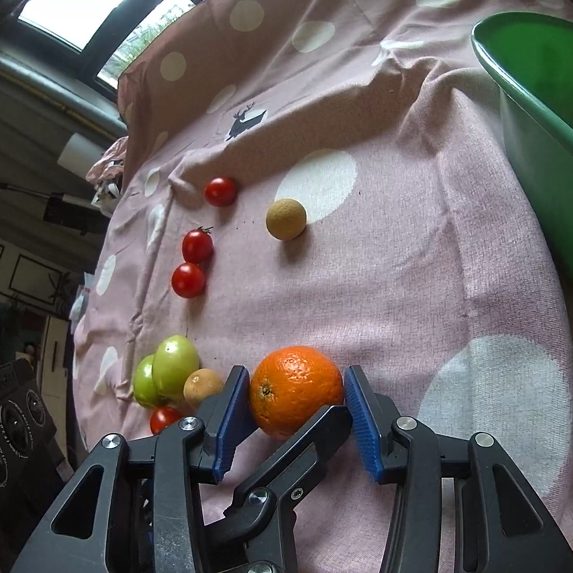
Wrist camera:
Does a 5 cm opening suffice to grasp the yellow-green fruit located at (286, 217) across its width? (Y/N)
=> Y
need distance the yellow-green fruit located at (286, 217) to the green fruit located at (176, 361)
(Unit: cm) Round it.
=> 11 cm
